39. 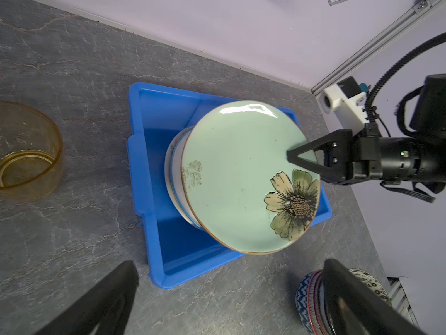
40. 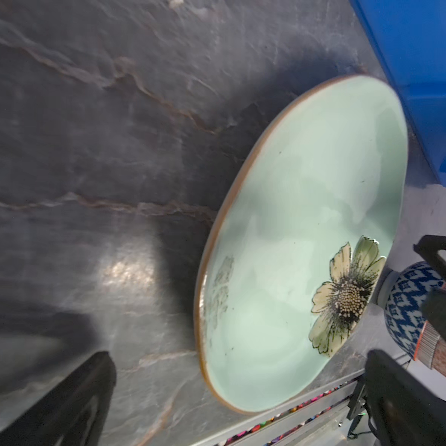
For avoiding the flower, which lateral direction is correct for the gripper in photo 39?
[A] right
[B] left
[B] left

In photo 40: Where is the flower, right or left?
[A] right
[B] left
[A] right

